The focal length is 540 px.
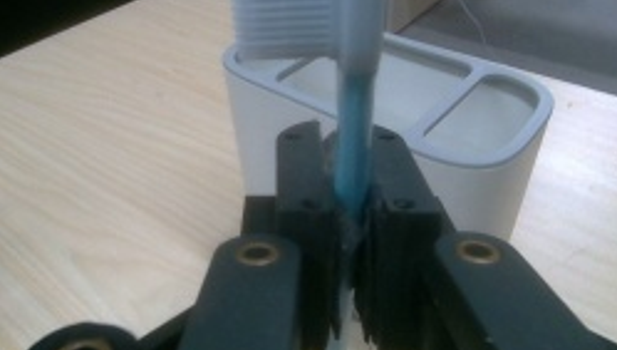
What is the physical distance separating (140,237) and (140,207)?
2.7cm

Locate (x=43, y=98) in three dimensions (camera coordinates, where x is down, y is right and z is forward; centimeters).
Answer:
(-6.7, -23.0, 45.2)

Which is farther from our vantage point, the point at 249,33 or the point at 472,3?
the point at 472,3

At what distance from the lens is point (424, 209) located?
0.249 feet

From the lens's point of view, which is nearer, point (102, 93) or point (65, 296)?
point (65, 296)

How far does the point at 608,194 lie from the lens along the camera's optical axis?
1.133ft

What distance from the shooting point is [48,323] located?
0.28m

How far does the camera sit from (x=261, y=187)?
300mm

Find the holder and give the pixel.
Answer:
[489,140]

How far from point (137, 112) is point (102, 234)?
13.5cm

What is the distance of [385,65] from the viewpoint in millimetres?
288

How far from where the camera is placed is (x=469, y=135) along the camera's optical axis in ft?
0.86

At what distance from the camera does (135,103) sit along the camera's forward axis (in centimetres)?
44.1

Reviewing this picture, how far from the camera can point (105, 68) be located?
1.596ft

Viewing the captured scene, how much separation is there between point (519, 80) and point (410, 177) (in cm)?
17.9

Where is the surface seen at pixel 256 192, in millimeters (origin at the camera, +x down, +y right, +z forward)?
(9, -30, 307)

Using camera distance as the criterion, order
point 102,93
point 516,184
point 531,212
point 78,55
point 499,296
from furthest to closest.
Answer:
point 78,55
point 102,93
point 531,212
point 516,184
point 499,296

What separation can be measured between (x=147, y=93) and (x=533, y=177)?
30.8 cm
